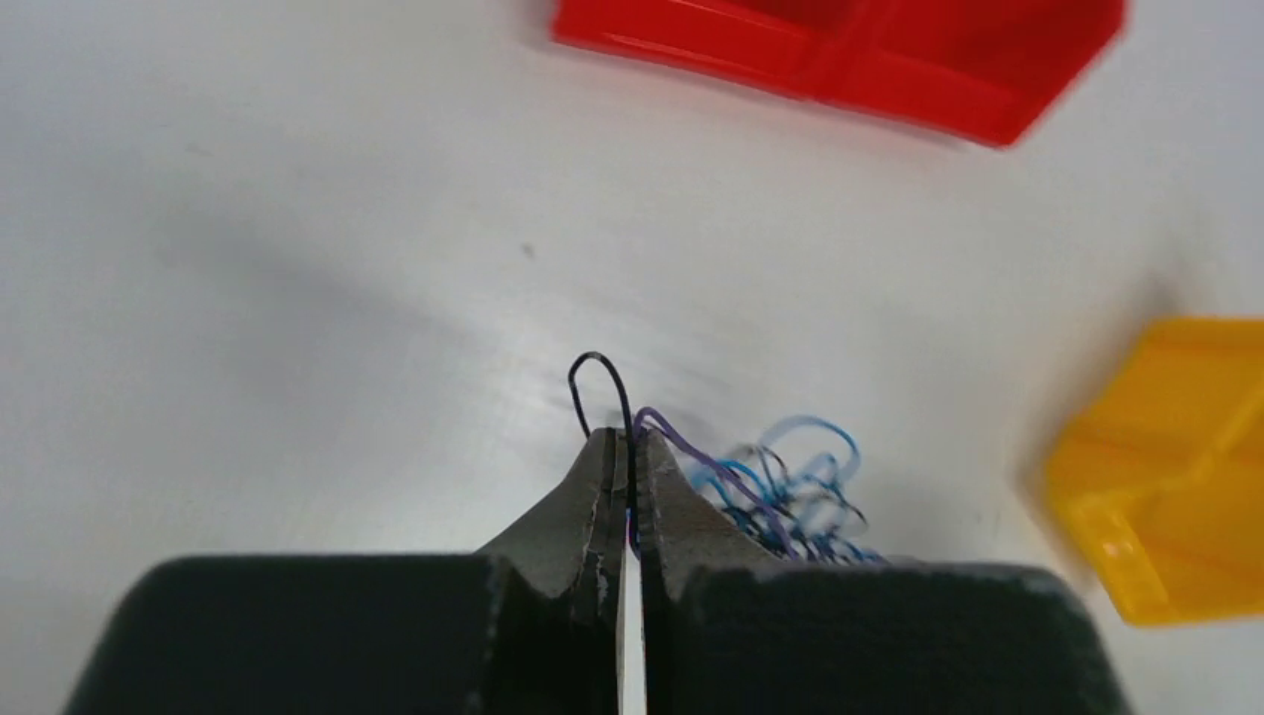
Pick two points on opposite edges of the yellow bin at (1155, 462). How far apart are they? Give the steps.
Real size: about 18.4 cm
Opposite edges: (1154, 325), (1154, 624)
Apparent size = 624 - 325 = 299 px
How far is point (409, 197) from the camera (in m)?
0.253
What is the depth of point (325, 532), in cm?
25.2
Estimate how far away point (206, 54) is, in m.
0.225
